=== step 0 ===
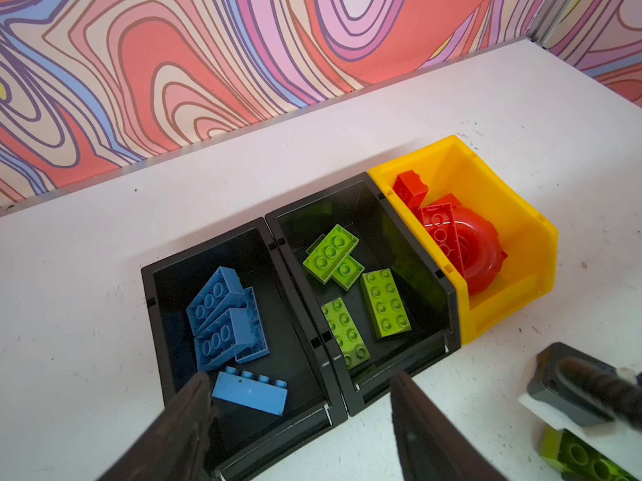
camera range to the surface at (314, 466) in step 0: 9 inches
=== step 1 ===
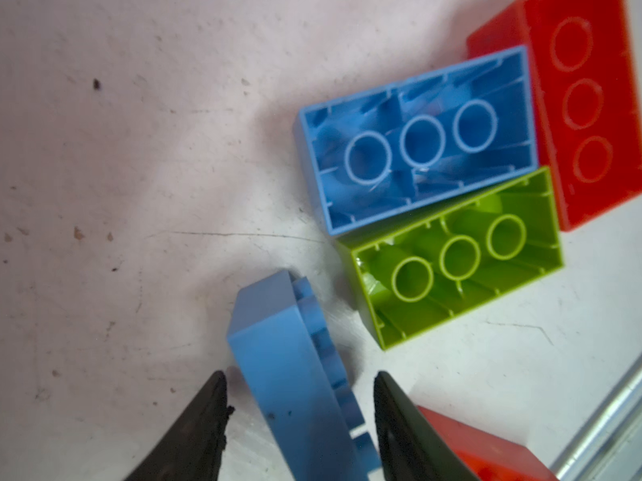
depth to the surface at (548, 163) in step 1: 3 inches
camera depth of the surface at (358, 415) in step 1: 3 inches
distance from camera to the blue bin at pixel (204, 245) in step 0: 10 inches
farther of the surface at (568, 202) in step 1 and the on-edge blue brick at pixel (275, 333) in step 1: the surface at (568, 202) in step 1
